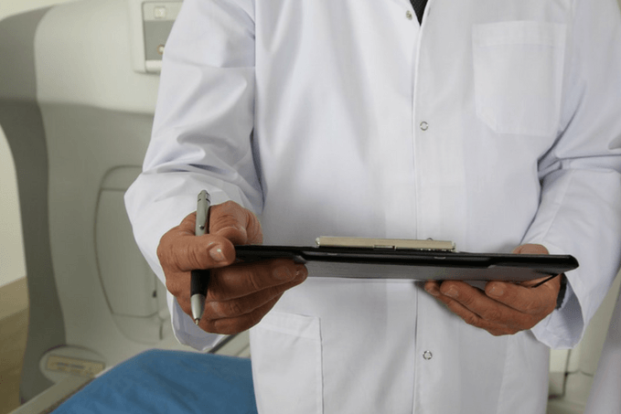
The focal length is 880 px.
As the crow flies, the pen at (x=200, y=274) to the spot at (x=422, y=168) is thirty-five centimetres.
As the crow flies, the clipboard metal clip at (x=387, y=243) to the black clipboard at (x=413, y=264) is three centimetres.
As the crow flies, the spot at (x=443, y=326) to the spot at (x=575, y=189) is twenty-four centimetres.
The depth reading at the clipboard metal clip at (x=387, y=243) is eighty-one centimetres.
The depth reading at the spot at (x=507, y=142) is one hundred six centimetres.
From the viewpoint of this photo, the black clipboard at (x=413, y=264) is seventy-nine centimetres away.
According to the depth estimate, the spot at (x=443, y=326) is one hundred five centimetres from the camera.
